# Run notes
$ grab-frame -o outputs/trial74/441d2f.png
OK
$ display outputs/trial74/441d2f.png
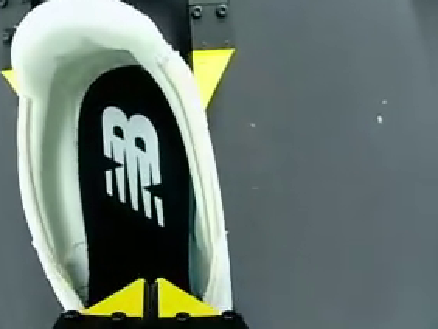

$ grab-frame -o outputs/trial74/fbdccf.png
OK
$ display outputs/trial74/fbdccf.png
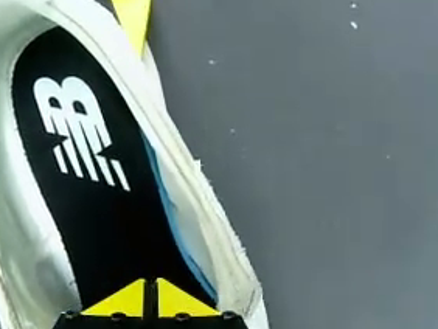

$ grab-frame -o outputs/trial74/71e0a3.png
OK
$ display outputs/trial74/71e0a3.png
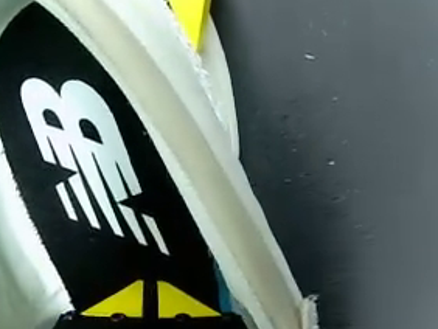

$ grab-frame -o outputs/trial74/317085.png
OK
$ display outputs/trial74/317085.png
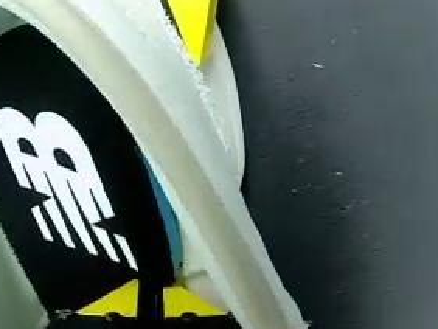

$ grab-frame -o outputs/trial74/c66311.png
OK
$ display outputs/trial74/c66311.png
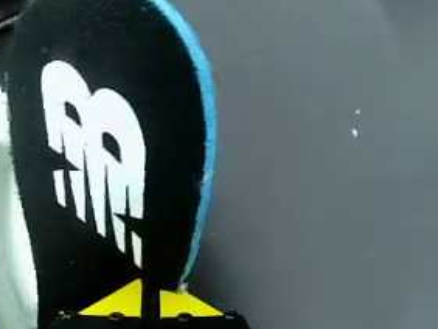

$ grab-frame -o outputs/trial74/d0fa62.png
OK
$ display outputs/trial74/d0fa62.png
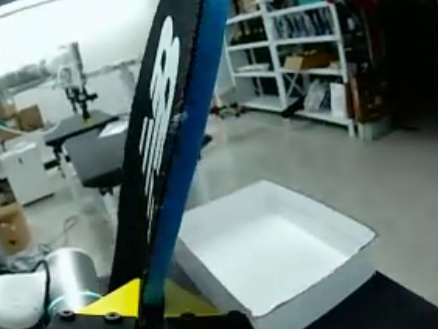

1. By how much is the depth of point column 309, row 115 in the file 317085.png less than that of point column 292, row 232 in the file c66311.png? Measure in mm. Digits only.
87
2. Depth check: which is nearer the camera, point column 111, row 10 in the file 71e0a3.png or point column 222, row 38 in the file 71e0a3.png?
point column 111, row 10 in the file 71e0a3.png
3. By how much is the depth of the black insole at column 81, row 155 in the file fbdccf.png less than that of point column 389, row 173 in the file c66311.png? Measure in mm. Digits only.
82
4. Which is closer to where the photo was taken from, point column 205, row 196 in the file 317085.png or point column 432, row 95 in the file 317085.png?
point column 205, row 196 in the file 317085.png
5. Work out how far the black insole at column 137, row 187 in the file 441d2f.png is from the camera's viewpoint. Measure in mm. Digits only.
158
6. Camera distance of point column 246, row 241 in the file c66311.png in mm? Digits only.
200
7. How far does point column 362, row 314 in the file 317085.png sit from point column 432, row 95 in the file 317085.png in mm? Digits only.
95
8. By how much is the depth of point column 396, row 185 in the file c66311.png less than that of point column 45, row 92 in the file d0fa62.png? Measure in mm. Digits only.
3565
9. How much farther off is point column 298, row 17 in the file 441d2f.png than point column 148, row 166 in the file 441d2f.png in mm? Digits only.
52
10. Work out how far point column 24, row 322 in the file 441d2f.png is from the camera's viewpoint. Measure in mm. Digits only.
192
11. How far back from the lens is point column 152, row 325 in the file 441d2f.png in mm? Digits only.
83
